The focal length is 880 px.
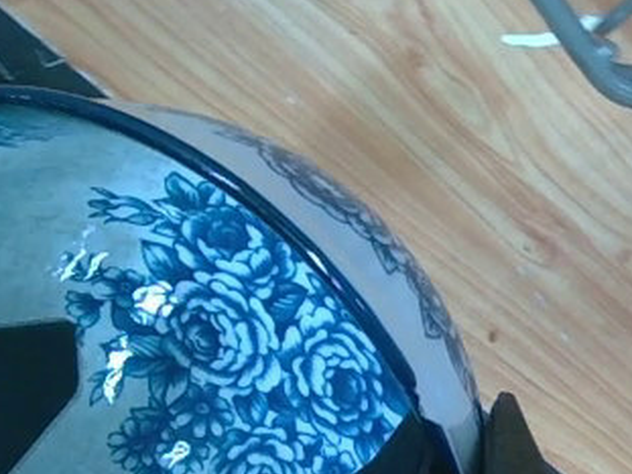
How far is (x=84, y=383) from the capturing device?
185 mm

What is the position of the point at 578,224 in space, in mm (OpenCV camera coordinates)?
(85, -4, 277)

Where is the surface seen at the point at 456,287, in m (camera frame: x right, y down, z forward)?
(0.047, 0.017, 0.291)

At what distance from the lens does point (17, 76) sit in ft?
1.00

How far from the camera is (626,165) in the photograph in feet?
0.88

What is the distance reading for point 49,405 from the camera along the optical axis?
0.542 feet

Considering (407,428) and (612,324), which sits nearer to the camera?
(407,428)

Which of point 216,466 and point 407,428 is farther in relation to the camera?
point 216,466

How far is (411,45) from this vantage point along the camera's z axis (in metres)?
0.27

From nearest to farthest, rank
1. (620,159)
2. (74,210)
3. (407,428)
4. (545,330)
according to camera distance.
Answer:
(407,428) → (74,210) → (620,159) → (545,330)

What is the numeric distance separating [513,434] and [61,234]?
0.307 feet

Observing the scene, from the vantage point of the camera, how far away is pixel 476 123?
0.28 metres

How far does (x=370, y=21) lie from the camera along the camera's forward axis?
27.3cm

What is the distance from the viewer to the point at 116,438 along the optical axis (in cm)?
18.5

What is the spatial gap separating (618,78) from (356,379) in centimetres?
14.9

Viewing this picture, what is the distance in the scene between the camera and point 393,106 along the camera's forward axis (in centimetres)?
27.9

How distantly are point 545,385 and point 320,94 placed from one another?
123 mm

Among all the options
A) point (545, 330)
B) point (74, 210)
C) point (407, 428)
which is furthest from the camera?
point (545, 330)

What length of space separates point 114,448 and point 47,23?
0.16 meters

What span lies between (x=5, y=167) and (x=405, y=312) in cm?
7.3

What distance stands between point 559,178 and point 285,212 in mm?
174

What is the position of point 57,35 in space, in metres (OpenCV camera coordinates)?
(-0.077, -0.061, 0.295)

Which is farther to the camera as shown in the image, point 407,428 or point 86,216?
point 86,216
